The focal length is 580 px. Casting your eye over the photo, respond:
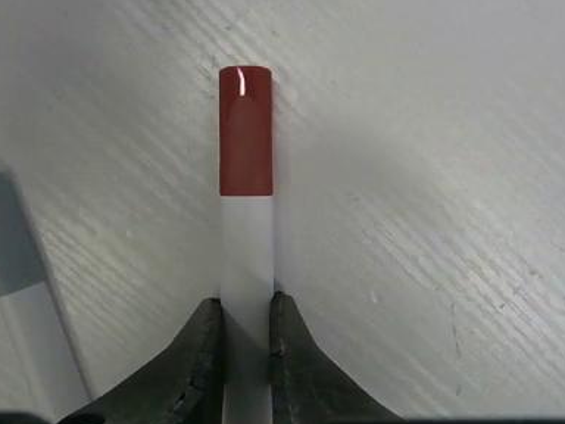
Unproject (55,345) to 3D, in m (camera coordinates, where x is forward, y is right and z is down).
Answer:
(0.145, -0.058, 0.034)

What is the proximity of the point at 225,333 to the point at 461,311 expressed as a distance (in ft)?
0.20

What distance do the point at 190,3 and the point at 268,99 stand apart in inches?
1.20

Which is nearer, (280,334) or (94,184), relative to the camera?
(280,334)

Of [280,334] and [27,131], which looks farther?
[27,131]

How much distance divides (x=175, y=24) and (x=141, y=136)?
0.03m

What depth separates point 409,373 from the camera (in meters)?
0.15

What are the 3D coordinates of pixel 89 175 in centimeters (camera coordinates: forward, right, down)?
(14.5, -4.9, -0.9)

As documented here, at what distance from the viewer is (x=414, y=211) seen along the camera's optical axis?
0.15 m

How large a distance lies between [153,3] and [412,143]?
0.07 m

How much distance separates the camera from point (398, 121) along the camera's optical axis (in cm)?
14.5

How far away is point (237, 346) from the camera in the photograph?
0.14m

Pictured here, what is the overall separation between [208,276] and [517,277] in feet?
0.26

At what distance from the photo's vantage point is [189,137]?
145mm

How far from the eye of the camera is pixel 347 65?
0.14 m

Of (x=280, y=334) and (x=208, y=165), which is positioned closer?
(x=280, y=334)

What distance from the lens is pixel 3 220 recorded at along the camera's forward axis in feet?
0.46

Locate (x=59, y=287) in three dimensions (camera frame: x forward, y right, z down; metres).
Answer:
(0.147, -0.057, 0.019)

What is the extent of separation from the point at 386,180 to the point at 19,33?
0.10 metres

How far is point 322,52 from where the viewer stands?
144 millimetres

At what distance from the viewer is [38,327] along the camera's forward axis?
0.14m
